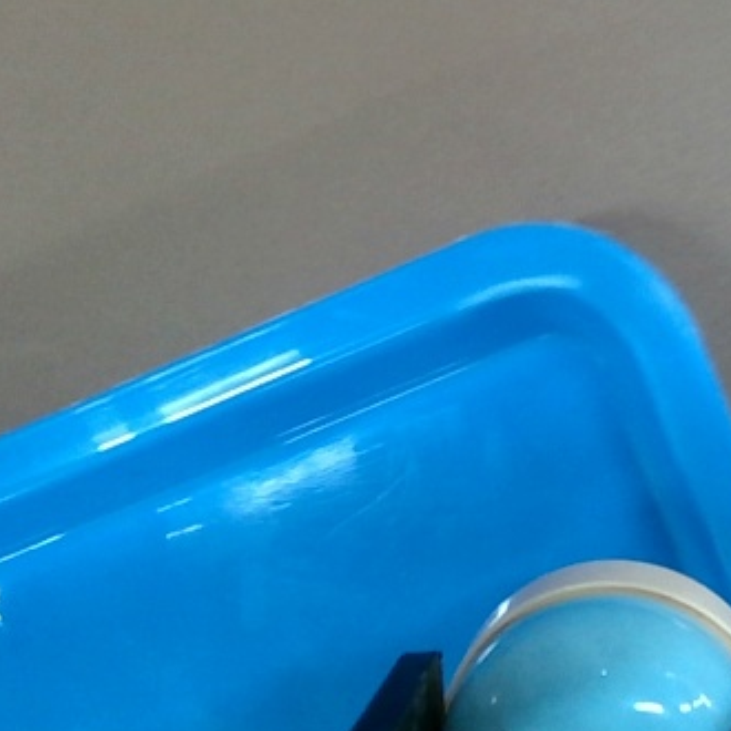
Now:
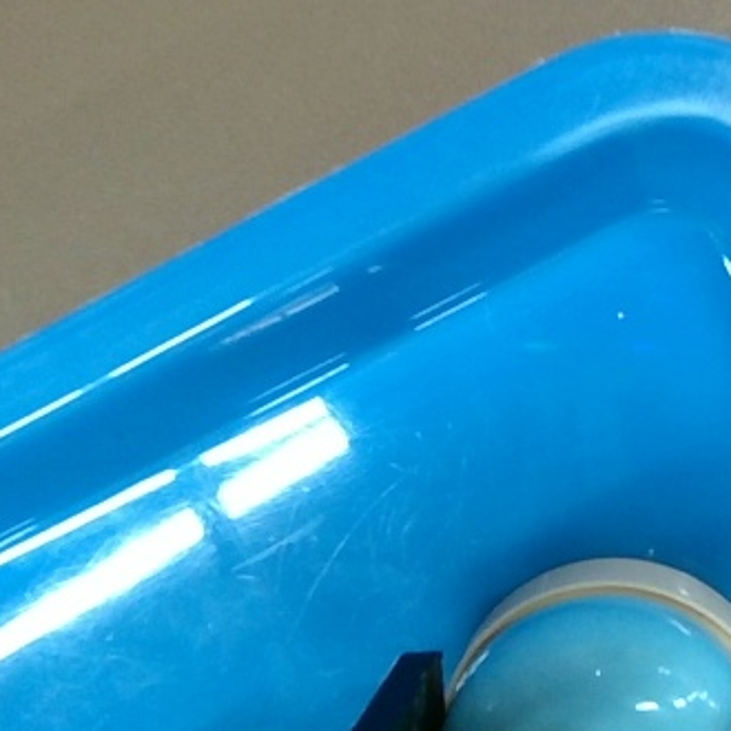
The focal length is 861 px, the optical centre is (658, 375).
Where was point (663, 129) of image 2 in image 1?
[553, 293]
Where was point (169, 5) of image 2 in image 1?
[205, 144]
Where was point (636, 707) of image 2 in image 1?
moved
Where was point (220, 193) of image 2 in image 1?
[232, 289]
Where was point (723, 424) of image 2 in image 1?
[600, 498]
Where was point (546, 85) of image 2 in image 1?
[470, 256]
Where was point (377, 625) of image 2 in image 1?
[325, 630]
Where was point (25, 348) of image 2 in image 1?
[82, 413]
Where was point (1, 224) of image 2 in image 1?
[62, 299]
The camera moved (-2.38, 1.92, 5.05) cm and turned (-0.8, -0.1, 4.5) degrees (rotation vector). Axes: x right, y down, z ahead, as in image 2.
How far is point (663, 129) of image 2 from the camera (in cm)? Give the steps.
Match in image 1: (553, 293)
Lens distortion: small
Corrected for the turn = (553, 293) rotated by (0.8, 0.1, -4.5) degrees = (548, 289)
Disparity in y = 289 - 129 = 160 px
Pixels from centre = 289 - 375 = -86 px
Depth = (focal length * move down - pixels from centre * move ahead) / disparity = (861 * 1.92 - (-86) * 5.05) / 160 = (1653.12 - (-434.3)) / 160 = 2087.42 / 160 = 13.0 cm
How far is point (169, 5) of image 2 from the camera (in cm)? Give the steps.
Match in image 1: (205, 144)
Lens distortion: small
Corrected for the turn = (205, 144) rotated by (0.8, 0.1, -4.5) degrees = (188, 168)
Disparity in y = 168 - 5 = 163 px
Pixels from centre = 168 - 375 = -207 px
Depth = (focal length * move down - pixels from centre * move ahead) / disparity = (861 * 1.92 - (-207) * 5.05) / 163 = (1653.12 - (-1045.35)) / 163 = 2698.47 / 163 = 16.6 cm
